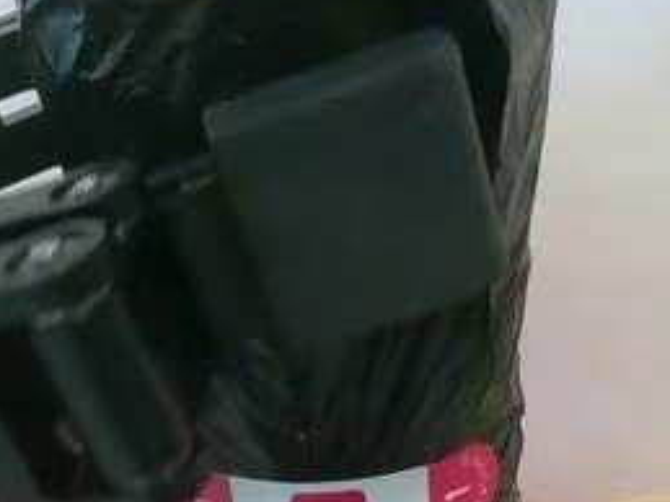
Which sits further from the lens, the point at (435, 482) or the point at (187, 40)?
The point at (435, 482) is the more distant one.
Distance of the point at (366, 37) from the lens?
The depth is 3.5 inches.
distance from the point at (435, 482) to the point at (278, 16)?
Around 2.1 inches.
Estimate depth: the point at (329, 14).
Depth: 3.5 inches.
